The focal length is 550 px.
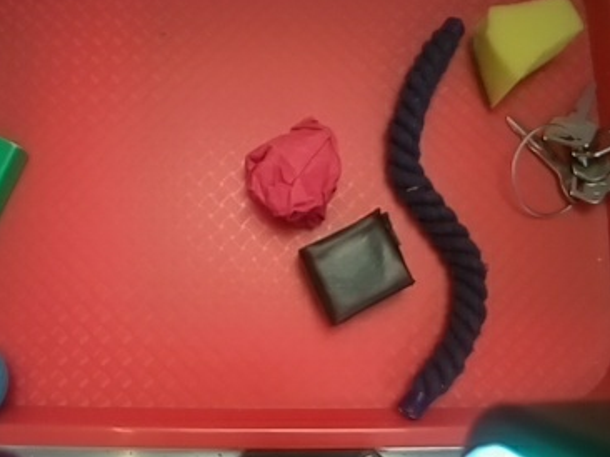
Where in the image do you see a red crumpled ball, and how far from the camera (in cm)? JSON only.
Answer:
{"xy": [297, 172], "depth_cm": 28.0}

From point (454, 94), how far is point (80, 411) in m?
0.27

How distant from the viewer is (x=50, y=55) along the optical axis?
30.8 cm

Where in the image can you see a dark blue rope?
(437, 217)

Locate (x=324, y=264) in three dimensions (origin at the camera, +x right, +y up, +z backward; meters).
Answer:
(0.010, -0.018, -0.279)

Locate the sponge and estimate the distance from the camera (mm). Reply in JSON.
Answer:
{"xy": [525, 45], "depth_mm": 304}

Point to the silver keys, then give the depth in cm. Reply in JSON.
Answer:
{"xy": [589, 160], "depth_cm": 31.3}

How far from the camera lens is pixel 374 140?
313mm

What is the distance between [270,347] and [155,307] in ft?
0.21

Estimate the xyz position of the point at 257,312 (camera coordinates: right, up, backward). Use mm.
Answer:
(-25, -44, -290)

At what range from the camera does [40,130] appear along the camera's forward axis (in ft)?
0.98

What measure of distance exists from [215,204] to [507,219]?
16.0cm

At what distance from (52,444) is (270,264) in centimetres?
14.6

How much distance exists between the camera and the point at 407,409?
277 millimetres

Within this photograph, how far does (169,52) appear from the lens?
1.033 feet

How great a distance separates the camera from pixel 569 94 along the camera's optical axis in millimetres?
328

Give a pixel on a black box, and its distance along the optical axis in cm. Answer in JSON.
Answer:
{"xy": [357, 267], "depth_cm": 28.0}

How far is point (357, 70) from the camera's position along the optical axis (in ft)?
1.05

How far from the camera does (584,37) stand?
1.097ft
